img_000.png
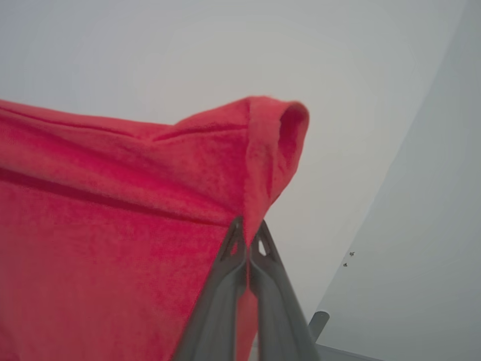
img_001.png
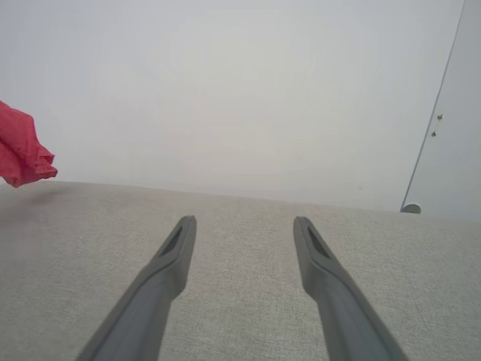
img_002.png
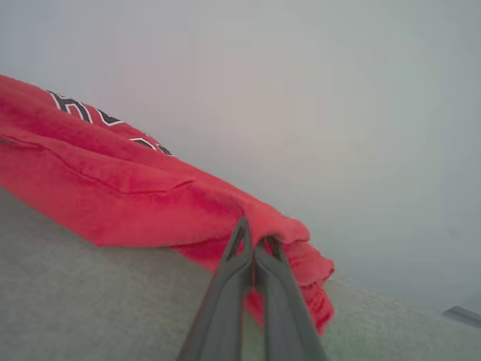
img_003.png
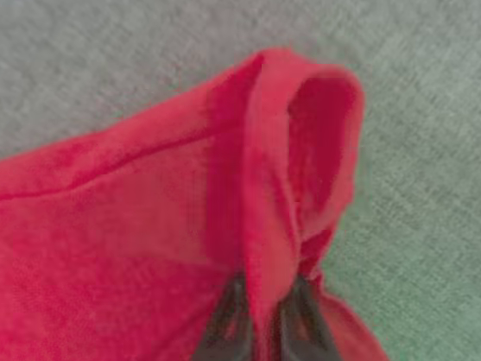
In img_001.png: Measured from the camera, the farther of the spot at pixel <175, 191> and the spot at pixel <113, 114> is the spot at pixel <113, 114>.
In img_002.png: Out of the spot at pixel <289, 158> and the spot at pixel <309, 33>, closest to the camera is the spot at pixel <309, 33>.
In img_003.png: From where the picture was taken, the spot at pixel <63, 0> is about 8.7 centimetres away.
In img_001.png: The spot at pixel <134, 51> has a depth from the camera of 52.3 centimetres.
